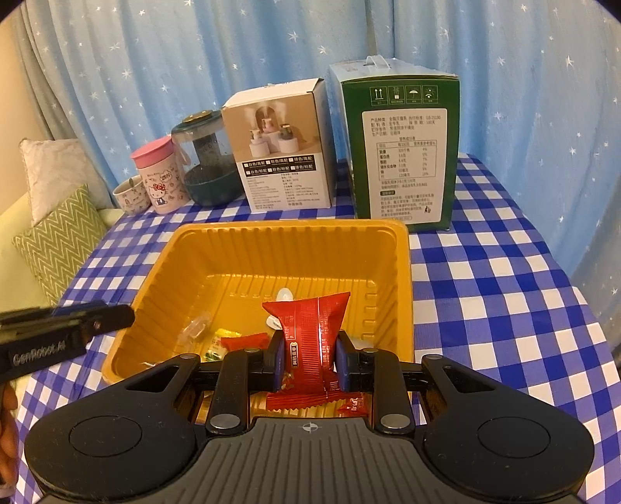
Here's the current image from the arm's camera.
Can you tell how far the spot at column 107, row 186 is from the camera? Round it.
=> 105 cm
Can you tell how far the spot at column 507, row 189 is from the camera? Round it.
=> 57 cm
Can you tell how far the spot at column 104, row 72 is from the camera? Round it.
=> 66 cm
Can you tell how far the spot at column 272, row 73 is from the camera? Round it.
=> 58 cm
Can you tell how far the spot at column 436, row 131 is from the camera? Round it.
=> 26 cm
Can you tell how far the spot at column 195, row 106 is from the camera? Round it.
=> 67 cm
